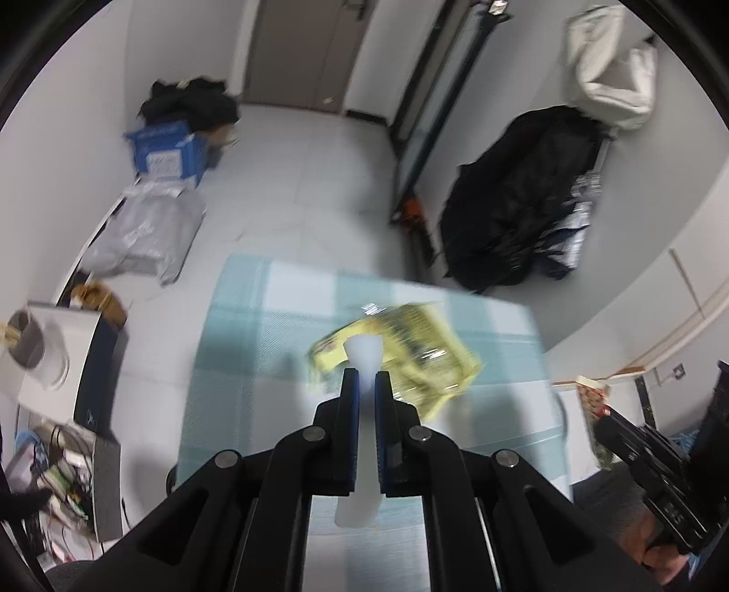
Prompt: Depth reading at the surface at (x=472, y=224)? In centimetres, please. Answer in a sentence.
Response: It's about 52.0 cm away.

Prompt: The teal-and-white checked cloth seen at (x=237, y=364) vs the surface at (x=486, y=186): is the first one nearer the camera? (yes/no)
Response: yes

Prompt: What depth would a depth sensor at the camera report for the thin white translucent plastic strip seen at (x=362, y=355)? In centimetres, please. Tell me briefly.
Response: 12.8 cm or so.

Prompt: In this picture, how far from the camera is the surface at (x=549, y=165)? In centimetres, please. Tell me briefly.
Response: 34.6 cm from the camera.

